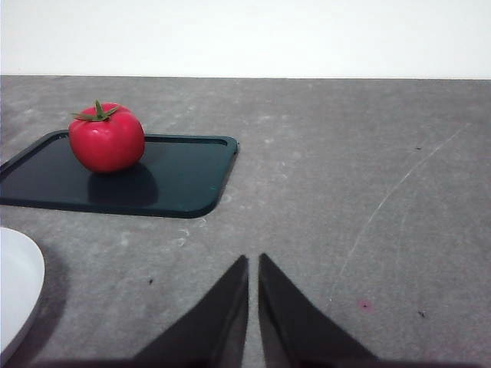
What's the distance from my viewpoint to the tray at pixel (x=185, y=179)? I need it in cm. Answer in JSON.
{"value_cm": 38.0}
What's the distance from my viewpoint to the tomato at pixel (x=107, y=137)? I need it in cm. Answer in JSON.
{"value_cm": 35.6}
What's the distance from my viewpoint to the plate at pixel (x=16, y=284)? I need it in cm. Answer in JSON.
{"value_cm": 26.1}
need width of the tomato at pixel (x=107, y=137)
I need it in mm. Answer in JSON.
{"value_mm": 75}
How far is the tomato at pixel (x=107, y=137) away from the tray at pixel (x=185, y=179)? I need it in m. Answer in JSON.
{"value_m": 0.090}
